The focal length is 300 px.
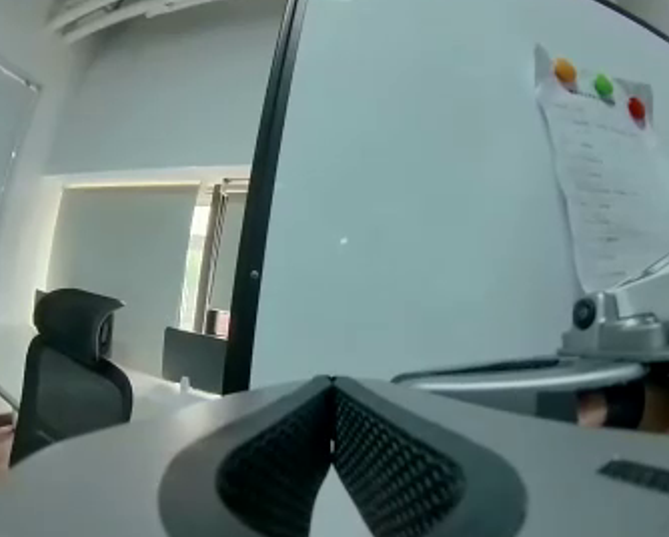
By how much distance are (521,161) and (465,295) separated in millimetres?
131

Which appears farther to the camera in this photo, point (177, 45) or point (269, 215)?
point (177, 45)

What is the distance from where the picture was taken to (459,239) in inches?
8.92

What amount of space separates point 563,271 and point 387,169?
176 mm

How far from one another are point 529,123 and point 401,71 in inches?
5.16

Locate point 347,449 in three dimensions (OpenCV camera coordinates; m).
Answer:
(0.005, 0.065, 0.102)

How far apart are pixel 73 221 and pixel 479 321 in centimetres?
242.9

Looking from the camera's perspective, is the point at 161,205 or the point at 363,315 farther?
the point at 161,205

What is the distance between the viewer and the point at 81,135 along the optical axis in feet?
5.126

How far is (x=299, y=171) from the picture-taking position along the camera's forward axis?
0.744ft

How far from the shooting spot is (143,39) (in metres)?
1.556

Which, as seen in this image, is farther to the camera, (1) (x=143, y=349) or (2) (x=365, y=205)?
(1) (x=143, y=349)

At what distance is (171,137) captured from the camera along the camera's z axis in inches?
55.74

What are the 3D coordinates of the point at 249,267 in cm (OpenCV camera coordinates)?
(-6.3, 0.0, 21.9)

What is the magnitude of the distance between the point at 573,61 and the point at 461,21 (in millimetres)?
145

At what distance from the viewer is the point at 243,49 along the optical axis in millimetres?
1397

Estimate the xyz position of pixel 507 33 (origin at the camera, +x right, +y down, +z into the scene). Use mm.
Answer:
(192, -249, 243)

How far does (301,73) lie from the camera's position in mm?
233

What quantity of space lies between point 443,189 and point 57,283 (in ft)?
8.119

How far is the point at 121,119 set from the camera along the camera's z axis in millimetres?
1505

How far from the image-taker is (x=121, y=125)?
149.9 centimetres
